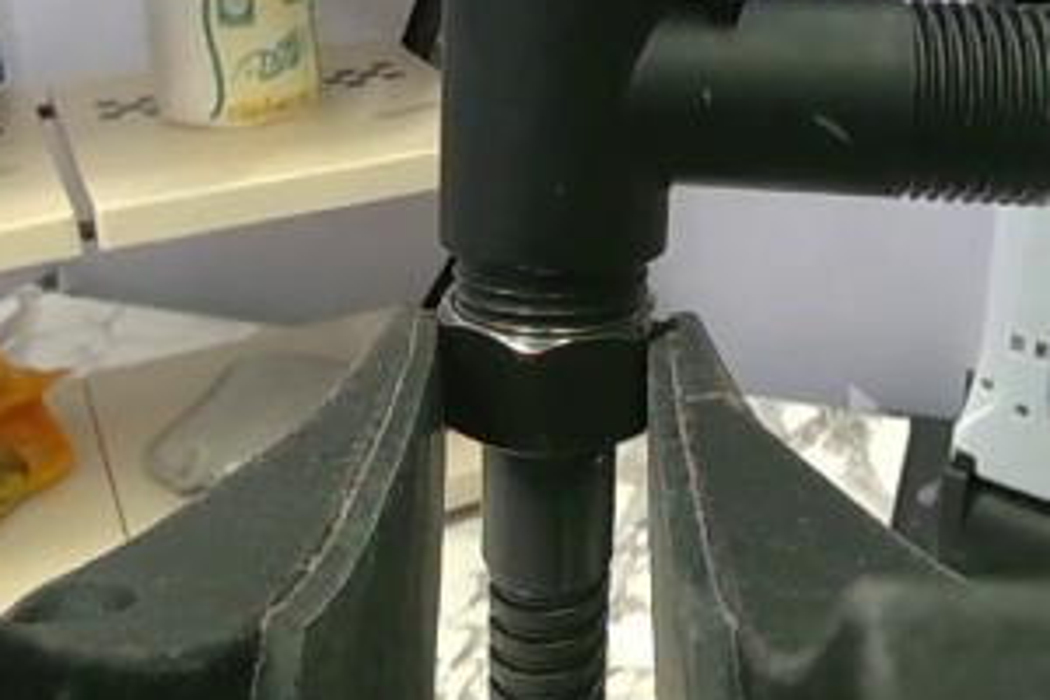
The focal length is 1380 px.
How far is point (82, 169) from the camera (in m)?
0.711
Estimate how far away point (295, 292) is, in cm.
104.6
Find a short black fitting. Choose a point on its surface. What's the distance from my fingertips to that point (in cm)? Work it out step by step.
Where the fingertips would meet: pixel (552, 344), depth ~ 14.9 cm
Short black fitting: pixel (761, 92), depth ~ 12.8 cm
Forward = object depth - fingertip depth = 12.8 - 14.9 = -2.1 cm
Right of the fingertips ~ 2.0 cm
Down from the fingertips ~ -2.6 cm
Total distance = sqrt(forward**2 + right**2 + down**2) = sqrt((-2.1)**2 + 2.0**2 + (-2.6)**2) = 3.9 cm
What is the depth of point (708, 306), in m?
0.987
